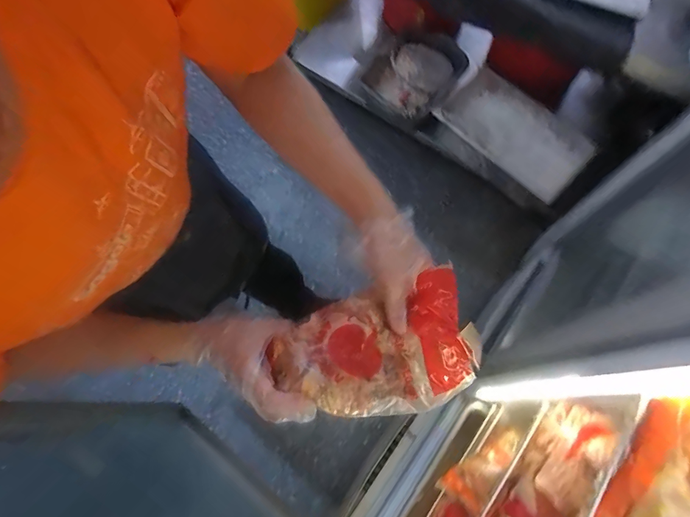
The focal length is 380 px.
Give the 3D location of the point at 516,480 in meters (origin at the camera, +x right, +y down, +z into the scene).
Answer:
(0.255, 0.330, 0.550)

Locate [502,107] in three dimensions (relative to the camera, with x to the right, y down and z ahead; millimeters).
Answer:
(624, -595, 1529)

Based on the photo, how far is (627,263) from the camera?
44.31 inches

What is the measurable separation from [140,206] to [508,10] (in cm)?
100.1

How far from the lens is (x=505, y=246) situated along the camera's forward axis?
1.417m

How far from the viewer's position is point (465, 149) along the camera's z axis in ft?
4.766

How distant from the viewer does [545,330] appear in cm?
124.1

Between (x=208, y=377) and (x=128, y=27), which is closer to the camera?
(x=128, y=27)

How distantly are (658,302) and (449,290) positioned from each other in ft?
3.260

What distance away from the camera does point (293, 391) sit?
421mm

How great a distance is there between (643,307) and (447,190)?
77.1 centimetres

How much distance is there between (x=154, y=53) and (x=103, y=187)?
101 millimetres

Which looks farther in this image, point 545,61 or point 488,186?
point 545,61

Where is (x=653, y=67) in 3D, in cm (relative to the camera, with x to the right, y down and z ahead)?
(69.9, -42.9, 86.7)

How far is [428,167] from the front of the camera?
1585 millimetres

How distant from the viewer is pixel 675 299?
1.027 meters

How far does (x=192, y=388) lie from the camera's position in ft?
4.544

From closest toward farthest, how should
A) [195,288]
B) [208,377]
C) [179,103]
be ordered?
[179,103] → [195,288] → [208,377]

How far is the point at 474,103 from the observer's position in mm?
1578

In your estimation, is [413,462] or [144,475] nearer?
[144,475]

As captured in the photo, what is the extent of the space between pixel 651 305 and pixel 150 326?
1265 millimetres

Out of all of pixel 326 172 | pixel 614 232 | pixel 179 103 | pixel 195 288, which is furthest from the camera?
pixel 614 232
